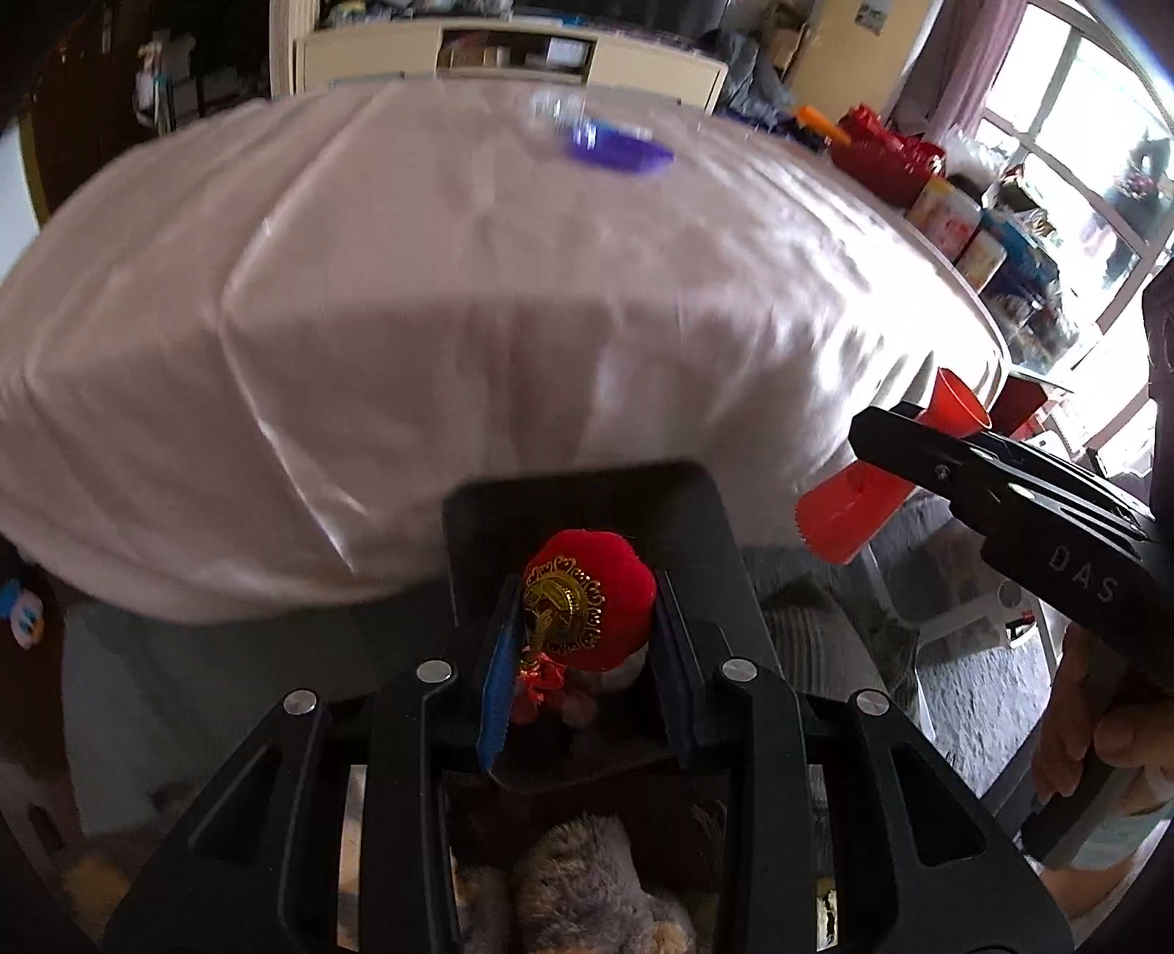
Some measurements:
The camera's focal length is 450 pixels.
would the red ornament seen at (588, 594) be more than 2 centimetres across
Yes
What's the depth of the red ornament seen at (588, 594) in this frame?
The red ornament seen at (588, 594) sits about 10.2 centimetres away.
